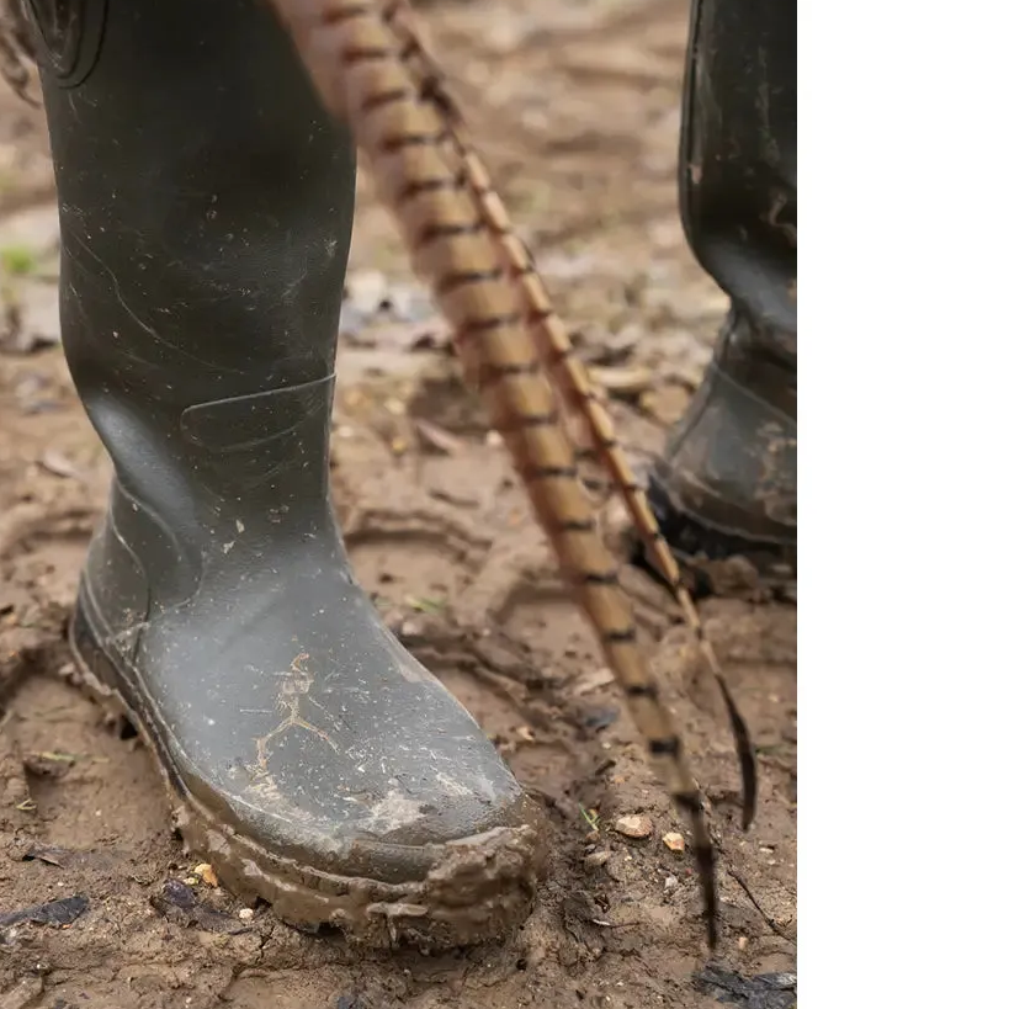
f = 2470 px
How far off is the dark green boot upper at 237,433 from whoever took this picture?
96.5 cm
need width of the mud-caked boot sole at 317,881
10.3 cm
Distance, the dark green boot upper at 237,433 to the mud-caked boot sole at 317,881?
18.3 cm
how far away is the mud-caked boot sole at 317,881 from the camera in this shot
88.1 cm
